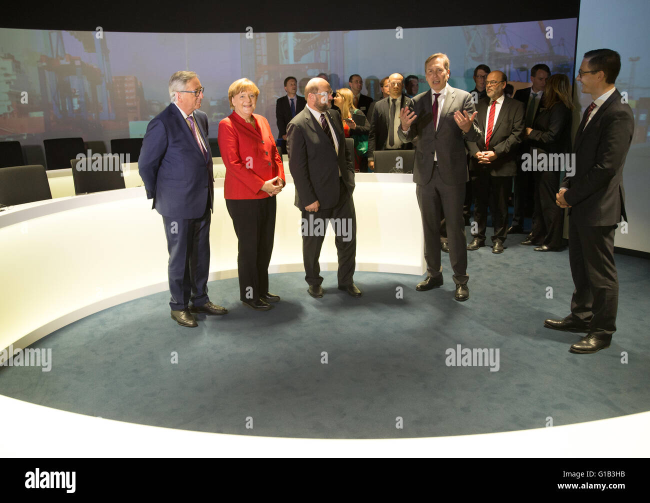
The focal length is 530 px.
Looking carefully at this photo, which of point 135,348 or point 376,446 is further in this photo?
point 135,348

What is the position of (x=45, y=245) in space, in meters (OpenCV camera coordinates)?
(-1.81, -0.04, 3.43)

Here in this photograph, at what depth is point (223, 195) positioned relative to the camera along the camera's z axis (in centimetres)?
416

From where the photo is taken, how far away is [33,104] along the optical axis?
7.19 meters

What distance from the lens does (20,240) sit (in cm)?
323

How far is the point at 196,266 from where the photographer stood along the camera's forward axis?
383 centimetres

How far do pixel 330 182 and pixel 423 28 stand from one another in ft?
15.9

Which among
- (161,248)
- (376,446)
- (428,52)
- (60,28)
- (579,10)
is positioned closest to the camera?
(376,446)

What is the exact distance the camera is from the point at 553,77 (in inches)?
199

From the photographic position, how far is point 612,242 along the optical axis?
3.03 meters

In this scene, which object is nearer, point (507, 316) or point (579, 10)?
point (507, 316)

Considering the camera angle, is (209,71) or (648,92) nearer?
(648,92)

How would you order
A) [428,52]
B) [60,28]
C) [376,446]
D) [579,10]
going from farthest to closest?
[428,52]
[60,28]
[579,10]
[376,446]

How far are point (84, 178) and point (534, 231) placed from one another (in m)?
4.45

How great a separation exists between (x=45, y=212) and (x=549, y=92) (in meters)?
4.48

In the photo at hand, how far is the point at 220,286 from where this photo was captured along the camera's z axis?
4539 mm

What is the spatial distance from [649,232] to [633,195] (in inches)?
14.9

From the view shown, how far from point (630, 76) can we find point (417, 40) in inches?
140

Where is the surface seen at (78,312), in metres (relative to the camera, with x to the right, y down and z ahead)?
(-1.77, 0.44, 3.79)

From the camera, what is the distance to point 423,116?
3986 millimetres

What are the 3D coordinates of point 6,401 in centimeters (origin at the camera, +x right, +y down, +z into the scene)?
(-64, 30, 106)

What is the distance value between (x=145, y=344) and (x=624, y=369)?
283cm

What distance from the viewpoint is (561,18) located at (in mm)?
6742
